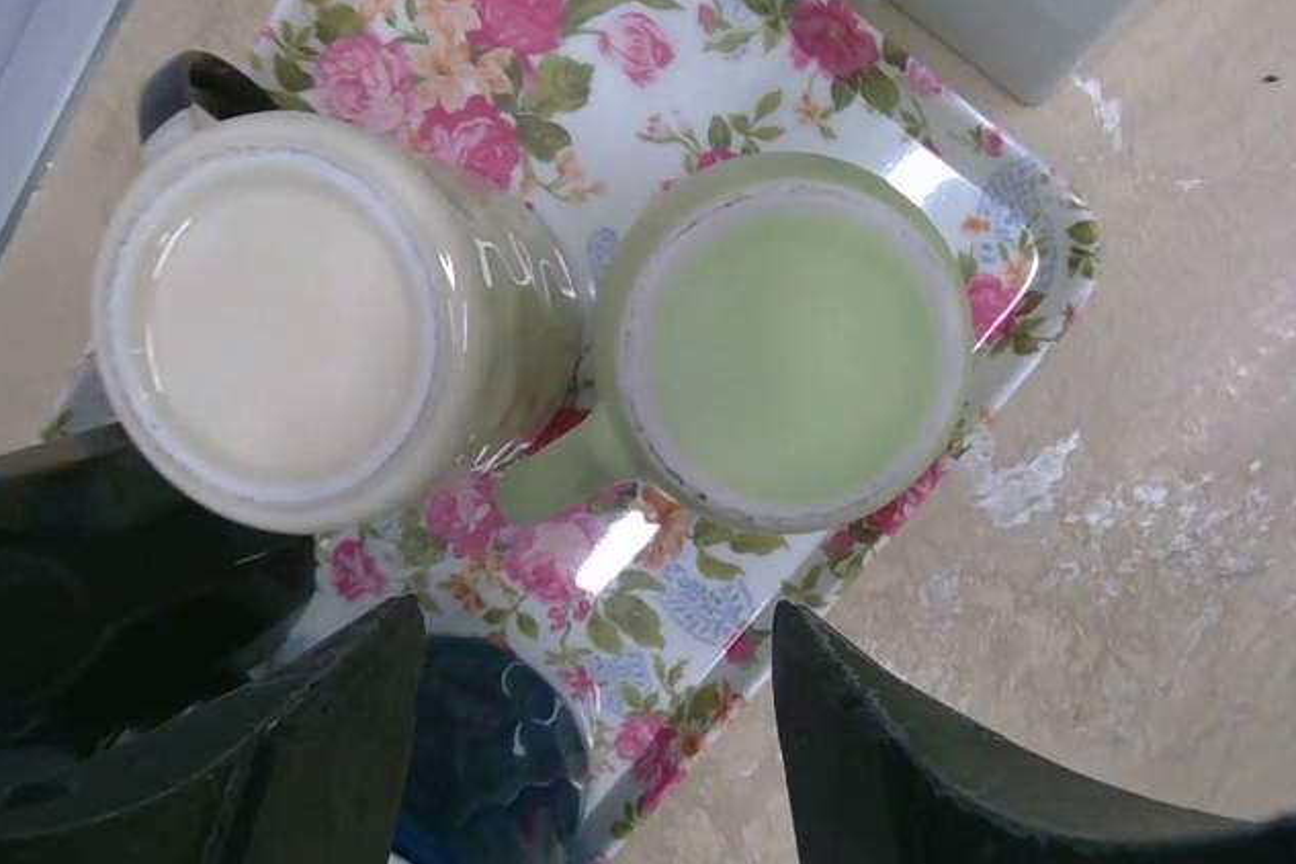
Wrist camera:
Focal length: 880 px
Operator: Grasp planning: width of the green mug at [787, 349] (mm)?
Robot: about 63mm
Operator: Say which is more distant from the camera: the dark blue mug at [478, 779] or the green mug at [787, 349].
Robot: the dark blue mug
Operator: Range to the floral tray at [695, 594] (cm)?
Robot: about 26.1cm
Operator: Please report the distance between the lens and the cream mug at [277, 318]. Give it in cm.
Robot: about 16.9cm
